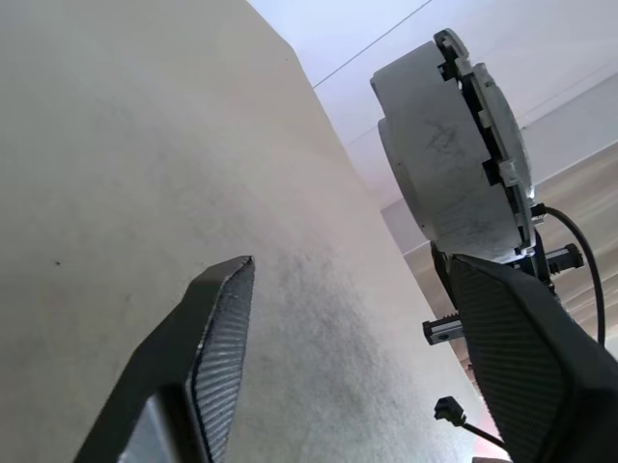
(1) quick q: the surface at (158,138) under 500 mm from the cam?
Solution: Yes.
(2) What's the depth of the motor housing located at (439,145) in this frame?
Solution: About 112 mm.
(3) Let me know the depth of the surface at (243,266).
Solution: About 91 mm.
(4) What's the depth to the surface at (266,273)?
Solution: About 245 mm.
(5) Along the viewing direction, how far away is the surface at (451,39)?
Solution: About 121 mm.
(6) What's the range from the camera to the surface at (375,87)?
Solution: About 121 mm.
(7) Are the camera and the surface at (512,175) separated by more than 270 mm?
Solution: No.
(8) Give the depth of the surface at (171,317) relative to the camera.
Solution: About 70 mm.
